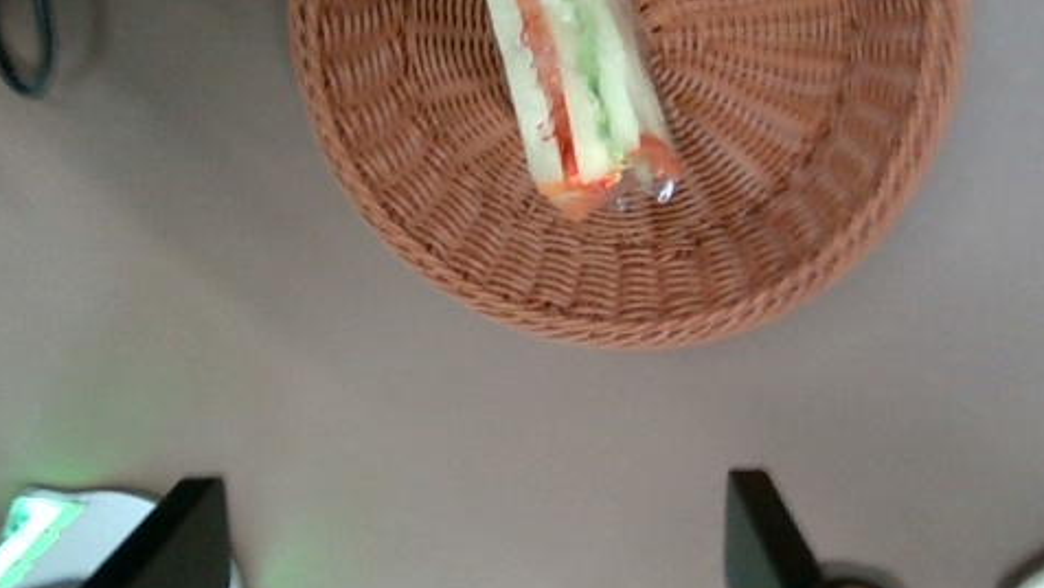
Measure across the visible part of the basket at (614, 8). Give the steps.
True span ≈ 29.6 cm
Endpoints: (290, 8), (961, 8)
Span in pixels = 961 - 290 = 671 px
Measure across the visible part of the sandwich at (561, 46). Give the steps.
True span ≈ 5.7 cm
Endpoints: (503, 62), (634, 28)
Span in pixels = sqrt((634 - 503)^2 + (62 - 28)^2) = 135 px
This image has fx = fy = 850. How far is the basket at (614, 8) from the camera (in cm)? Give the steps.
Depth = focal length * true span / span in pixels = 850 * 29.6 / 671 = 37.5 cm
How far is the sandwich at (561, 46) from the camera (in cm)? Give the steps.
Depth = focal length * true span / span in pixels = 850 * 5.7 / 135 = 35.9 cm
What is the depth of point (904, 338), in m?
0.47
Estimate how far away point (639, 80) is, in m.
0.34
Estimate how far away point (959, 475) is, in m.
0.49
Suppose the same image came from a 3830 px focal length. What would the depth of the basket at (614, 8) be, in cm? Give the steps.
Depth = focal length * true span / span in pixels = 3830 * 29.6 / 671 = 169.0 cm
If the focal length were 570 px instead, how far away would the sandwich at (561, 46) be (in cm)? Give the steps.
Depth = focal length * true span / span in pixels = 570 * 5.7 / 135 = 24.1 cm
